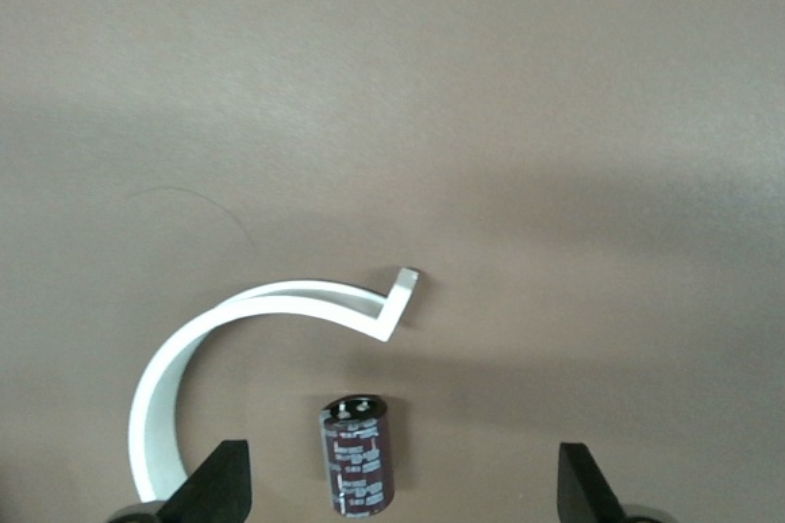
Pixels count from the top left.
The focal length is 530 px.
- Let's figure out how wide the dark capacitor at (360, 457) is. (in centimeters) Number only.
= 2.8
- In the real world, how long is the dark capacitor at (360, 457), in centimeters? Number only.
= 5.3
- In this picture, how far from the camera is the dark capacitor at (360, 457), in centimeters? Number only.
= 22.4
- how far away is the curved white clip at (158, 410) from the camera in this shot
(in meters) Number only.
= 0.243
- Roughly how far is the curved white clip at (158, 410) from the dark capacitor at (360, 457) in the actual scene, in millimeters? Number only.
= 100
